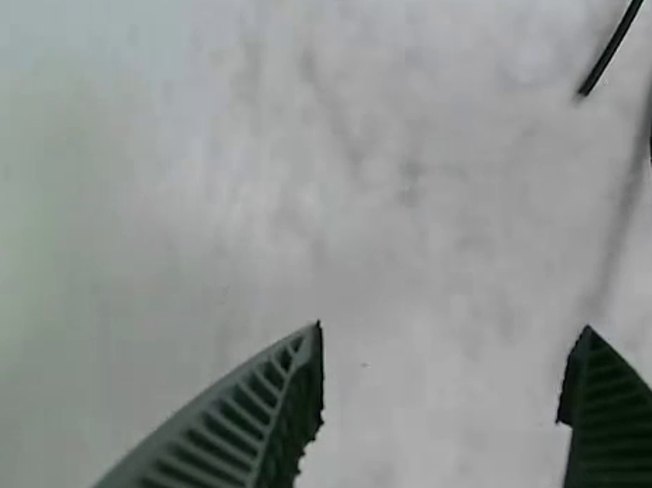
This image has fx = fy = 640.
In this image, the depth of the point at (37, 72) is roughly 20.3 cm.
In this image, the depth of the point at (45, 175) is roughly 19.7 cm.
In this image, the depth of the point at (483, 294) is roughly 17.4 cm.
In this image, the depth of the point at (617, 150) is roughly 17.4 cm.
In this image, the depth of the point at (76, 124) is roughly 19.8 cm.
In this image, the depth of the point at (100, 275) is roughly 19.0 cm.
